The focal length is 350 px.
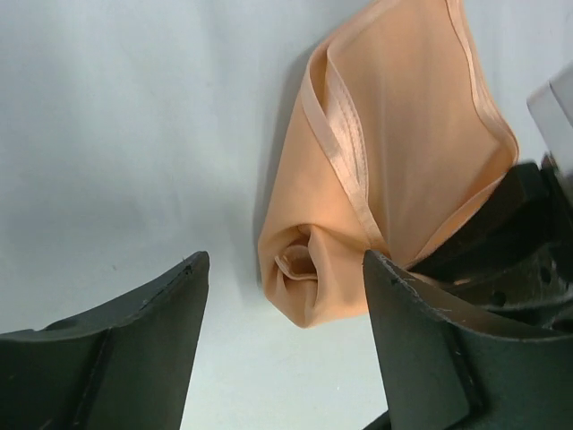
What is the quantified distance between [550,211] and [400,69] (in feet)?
0.39

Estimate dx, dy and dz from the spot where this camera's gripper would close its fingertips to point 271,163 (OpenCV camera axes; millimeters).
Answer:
(-7, -45, 27)

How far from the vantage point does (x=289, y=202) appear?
0.17 meters

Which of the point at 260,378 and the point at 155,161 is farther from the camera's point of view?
the point at 260,378

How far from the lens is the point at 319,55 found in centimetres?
17.3

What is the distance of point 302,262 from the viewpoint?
0.607 ft

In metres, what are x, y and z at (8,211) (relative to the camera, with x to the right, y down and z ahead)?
(-0.096, -0.002, 0.118)

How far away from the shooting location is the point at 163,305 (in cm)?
9.6

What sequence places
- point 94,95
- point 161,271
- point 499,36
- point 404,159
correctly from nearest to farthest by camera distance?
1. point 94,95
2. point 161,271
3. point 404,159
4. point 499,36

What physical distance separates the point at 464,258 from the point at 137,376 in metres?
0.17

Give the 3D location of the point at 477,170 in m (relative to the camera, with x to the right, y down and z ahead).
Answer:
(0.143, -0.036, 0.265)

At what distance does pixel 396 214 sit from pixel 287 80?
11.4cm

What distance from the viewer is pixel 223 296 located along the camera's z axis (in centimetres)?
17.0

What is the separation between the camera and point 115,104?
134 mm

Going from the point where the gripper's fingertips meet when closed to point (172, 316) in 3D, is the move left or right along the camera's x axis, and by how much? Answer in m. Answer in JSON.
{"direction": "left", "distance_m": 0.033}

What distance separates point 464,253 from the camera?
0.19 meters

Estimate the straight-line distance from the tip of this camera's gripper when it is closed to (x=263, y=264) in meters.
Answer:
0.03

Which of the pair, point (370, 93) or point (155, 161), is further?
point (370, 93)

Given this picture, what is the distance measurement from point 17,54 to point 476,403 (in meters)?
0.16

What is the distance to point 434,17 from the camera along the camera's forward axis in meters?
0.23

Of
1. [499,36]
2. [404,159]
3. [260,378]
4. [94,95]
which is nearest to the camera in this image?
[94,95]

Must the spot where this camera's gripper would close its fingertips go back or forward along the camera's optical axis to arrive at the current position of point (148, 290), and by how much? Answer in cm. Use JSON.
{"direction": "back", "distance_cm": 5.0}

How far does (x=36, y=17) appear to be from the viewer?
0.12 meters

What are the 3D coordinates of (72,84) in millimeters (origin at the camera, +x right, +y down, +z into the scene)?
(-78, -48, 125)

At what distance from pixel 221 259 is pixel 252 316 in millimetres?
36

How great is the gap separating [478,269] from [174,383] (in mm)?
162

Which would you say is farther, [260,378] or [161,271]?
[260,378]
